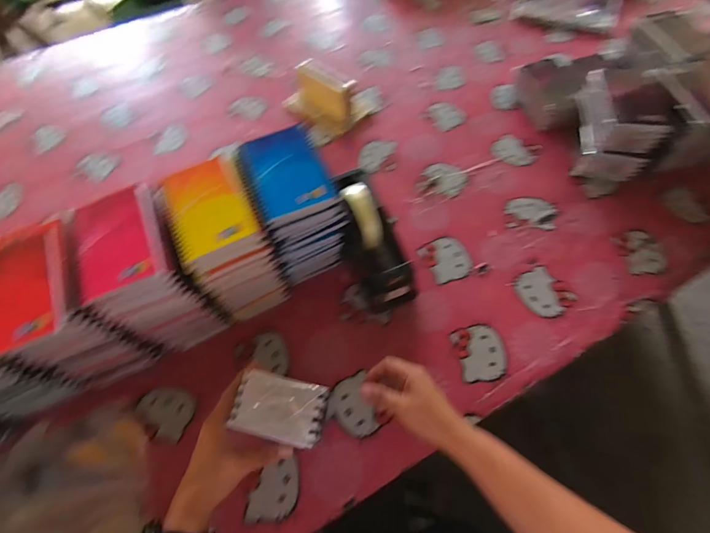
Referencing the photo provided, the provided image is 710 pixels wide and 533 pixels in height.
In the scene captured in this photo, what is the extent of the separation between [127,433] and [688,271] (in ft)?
2.931

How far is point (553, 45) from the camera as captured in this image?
83.2cm

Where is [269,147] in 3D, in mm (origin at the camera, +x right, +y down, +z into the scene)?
(-108, -150, 456)

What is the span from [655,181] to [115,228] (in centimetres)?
82.8

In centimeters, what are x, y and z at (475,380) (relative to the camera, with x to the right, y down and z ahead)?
(16.4, 15.5, 49.1)

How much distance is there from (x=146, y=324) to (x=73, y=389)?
14.9cm

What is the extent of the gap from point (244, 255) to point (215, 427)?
0.185 metres

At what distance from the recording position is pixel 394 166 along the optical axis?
672mm

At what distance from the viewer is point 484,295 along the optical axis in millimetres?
546

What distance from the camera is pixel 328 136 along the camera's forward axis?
0.716m

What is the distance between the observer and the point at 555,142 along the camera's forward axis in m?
0.671

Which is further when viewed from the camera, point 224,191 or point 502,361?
point 502,361

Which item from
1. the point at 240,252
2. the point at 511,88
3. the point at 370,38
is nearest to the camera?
the point at 240,252

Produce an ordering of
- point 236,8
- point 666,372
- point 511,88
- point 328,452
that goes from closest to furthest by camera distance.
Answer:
point 328,452
point 511,88
point 236,8
point 666,372

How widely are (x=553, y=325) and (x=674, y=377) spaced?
1124 millimetres

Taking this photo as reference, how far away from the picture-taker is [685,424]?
119.7 cm

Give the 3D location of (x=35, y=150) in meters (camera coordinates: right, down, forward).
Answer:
(-0.648, -0.236, 0.730)

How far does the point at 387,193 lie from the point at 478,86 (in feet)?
1.135

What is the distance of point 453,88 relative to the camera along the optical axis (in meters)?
0.767

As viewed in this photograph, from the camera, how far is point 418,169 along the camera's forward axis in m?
0.667

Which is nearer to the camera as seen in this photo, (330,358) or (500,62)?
(330,358)

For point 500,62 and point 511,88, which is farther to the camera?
point 500,62

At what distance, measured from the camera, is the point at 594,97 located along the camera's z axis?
62.3 cm
